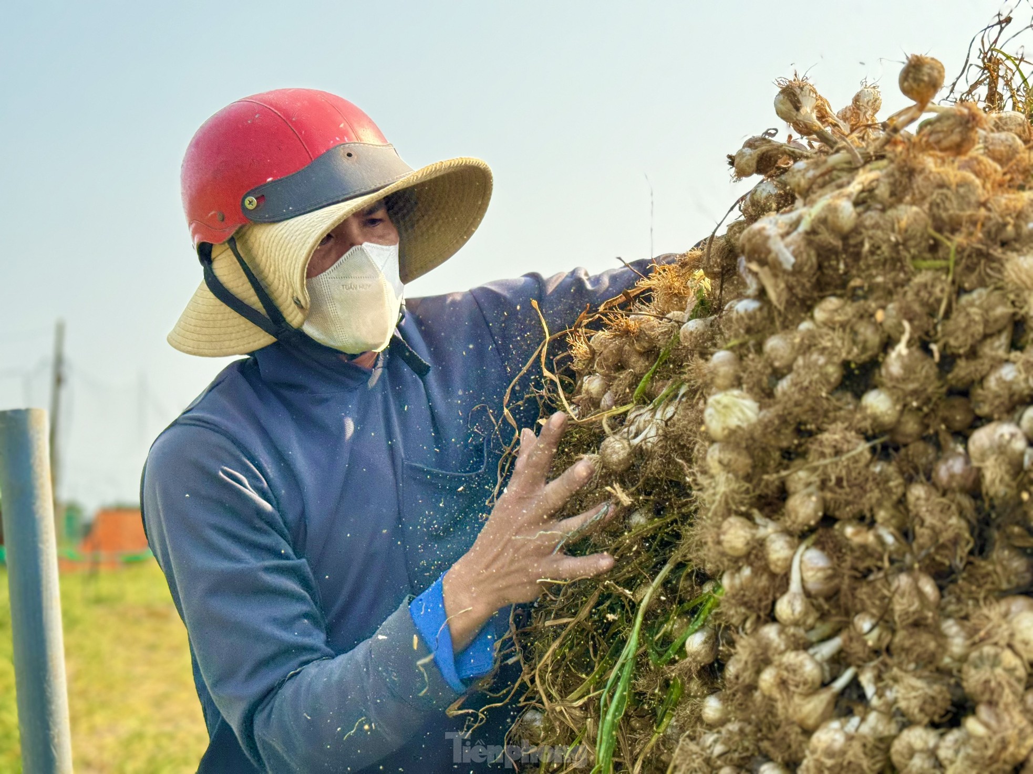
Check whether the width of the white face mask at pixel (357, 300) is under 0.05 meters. no
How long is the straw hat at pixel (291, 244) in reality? 0.39 meters
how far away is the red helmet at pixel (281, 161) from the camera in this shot 1.63 meters
